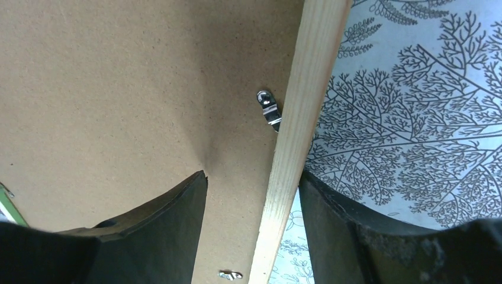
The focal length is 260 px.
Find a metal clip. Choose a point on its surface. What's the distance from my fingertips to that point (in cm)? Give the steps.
Where the fingertips would meet: pixel (252, 176), depth ≈ 14.9 cm
Metal clip: pixel (267, 102), depth ≈ 12.2 cm
Ahead = object depth - fingertip depth = 12.2 - 14.9 = -2.7 cm
Right of the fingertips ≈ 0.7 cm
Down from the fingertips ≈ -3.9 cm
Distance = √(ahead² + right² + down²) = √((-2.7)² + 0.7² + (-3.9)²) = 4.8 cm
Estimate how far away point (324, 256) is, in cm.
9.5
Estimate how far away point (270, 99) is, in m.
0.121
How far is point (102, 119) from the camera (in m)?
0.164
